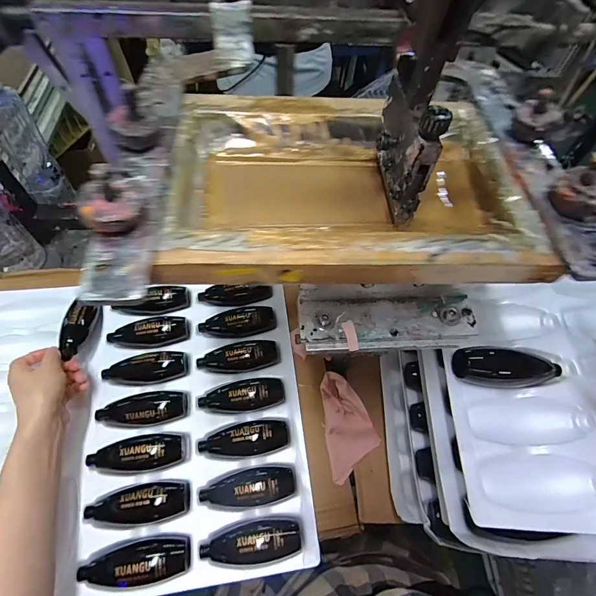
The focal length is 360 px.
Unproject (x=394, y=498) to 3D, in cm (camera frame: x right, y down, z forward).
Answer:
(10.4, 21.6, 39.3)

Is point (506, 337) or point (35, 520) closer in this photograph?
point (35, 520)

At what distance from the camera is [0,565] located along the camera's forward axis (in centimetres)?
29.3

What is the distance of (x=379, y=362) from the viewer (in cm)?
46.7

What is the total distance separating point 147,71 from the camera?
285 mm

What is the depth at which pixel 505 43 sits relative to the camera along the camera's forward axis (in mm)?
341

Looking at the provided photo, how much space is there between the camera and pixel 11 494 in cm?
32.0

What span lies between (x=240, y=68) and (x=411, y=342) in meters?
0.258

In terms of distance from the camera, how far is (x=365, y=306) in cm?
29.1

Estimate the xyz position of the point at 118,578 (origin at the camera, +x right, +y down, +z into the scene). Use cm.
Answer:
(-16.9, 26.3, 34.2)

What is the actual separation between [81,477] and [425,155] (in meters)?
0.463

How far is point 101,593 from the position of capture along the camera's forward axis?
1.170ft

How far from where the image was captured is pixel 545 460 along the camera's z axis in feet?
1.063

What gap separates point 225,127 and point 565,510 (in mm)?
414

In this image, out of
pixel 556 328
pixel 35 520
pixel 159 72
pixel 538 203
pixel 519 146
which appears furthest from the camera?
pixel 556 328

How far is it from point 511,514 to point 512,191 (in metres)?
0.259

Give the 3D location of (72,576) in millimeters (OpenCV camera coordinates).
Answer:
(-222, 274, 358)

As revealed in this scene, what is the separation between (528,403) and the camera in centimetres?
34.5

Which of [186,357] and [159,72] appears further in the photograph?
[186,357]

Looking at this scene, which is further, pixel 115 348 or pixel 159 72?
pixel 115 348

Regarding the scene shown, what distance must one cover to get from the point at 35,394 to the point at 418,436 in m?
0.412

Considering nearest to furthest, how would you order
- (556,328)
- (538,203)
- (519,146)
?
(538,203) < (519,146) < (556,328)

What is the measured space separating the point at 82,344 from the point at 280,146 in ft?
1.215
